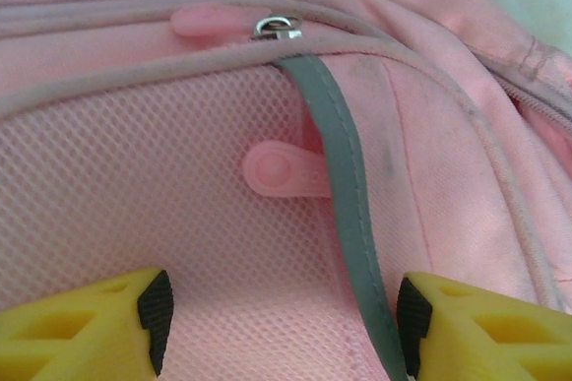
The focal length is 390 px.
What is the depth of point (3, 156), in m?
0.082
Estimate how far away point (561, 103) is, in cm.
15.6
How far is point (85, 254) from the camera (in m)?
0.088
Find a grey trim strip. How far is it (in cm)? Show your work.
Position in the image: (338, 155)
Edges: (303, 56), (404, 359)
Apparent span = √((404 − 303)² + (359 − 56)²) = 319 px
Physical span ≈ 7.8 cm
Depth = focal length × physical span ÷ apparent span = 390 × 7.8 ÷ 319 = 9.5 cm
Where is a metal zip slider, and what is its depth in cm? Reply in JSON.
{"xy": [275, 27], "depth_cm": 10.9}
